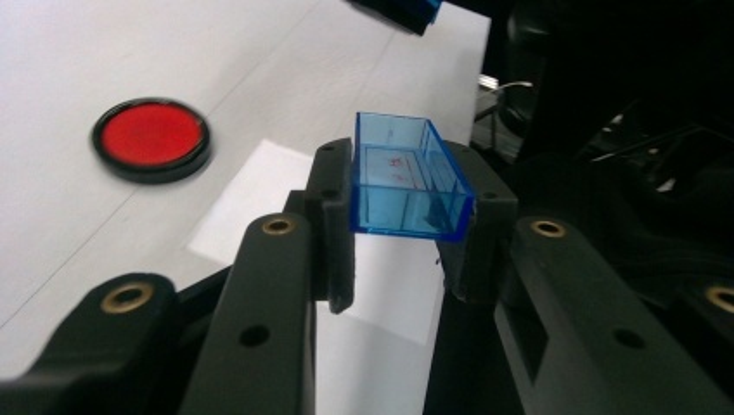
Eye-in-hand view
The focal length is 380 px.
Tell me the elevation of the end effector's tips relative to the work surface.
Around 0.124 m.
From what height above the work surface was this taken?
Around 0.204 m.
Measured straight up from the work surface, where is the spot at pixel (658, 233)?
Around 0.031 m.
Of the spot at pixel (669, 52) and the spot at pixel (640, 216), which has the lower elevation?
The spot at pixel (640, 216).
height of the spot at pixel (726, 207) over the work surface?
Around 0.074 m.
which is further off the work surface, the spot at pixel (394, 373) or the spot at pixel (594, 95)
The spot at pixel (594, 95).
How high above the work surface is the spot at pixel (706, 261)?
Around 0.053 m.
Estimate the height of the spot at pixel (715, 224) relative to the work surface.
Around 0.064 m.
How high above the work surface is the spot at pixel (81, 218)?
Around 0.000 m.
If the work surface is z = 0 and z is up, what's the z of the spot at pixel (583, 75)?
Around 0.040 m.
